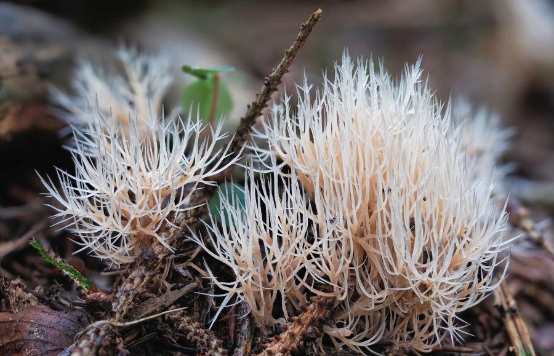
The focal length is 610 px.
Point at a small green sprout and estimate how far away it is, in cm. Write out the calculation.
Pixel: (62, 265)
Edge pixels: (29, 241), (92, 288)
Size in the image = sqrt((92 - 29)**2 + (288 - 241)**2) = 79 px
Actual size ~ 1.5 cm
Depth = focal length * actual size / size in the image = 610 * 1.5 / 79 = 11.6 cm
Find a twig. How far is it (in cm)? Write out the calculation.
Pixel: (208, 191)
Edge pixels: (117, 319), (321, 11)
Size in the image = sqrt((321 - 117)**2 + (319 - 11)**2) = 369 px
Actual size ~ 7.8 cm
Depth = focal length * actual size / size in the image = 610 * 7.8 / 369 = 12.9 cm
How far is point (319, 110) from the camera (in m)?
0.127
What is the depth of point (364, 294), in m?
0.121
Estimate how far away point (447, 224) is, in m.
0.119
